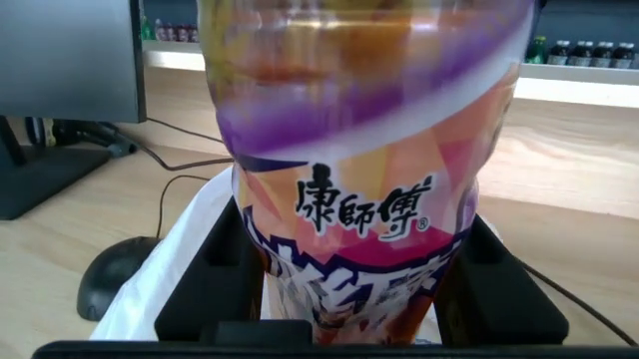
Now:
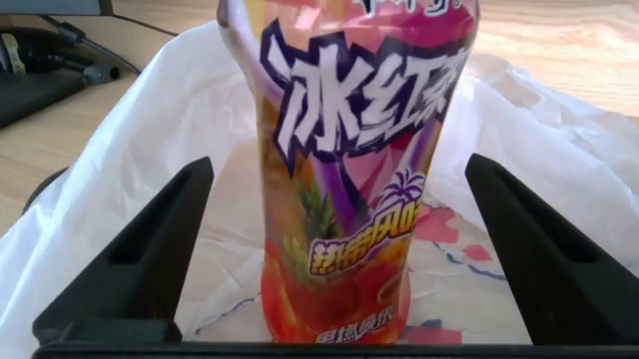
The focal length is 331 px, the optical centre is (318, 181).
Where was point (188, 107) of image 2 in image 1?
[214, 220]
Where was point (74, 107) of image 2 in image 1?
[100, 181]
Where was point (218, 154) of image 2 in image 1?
hidden
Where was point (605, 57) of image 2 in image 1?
[519, 161]
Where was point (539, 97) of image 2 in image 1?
hidden
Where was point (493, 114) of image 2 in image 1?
hidden
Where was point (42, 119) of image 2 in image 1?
[74, 192]
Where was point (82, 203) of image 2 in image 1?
[159, 296]
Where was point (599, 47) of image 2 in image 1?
[514, 153]
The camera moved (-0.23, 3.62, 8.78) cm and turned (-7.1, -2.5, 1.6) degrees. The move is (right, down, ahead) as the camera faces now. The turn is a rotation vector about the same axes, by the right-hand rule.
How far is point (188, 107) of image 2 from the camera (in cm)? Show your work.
In image 1: (214, 220)
Lens distortion: small
Without the rotation = (214, 220) rotated by (7.1, 2.5, -1.6) degrees = (231, 181)
Shift in y = 181 - 107 = 74 px
Pixels from centre = 181 - 181 = 0 px
Depth = (focal length * move down - pixels from centre * move ahead) / shift = (331 * 3.62 - 0 * 8.78) / 74 = (1198.22 - 0) / 74 = 1198.22 / 74 = 16.2 cm
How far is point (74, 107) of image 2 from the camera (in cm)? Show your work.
In image 1: (100, 181)
Lens distortion: small
Without the rotation = (100, 181) rotated by (7.1, 2.5, -1.6) degrees = (118, 146)
Shift in x = 118 - 74 = 44 px
Pixels from centre = 118 - 318 = -200 px
Depth = (focal length * move right - pixels from centre * move ahead) / shift = (331 * (-0.23) - (-200) * 8.78) / 44 = (-76.13 - (-1756)) / 44 = 1679.87 / 44 = 38.2 cm
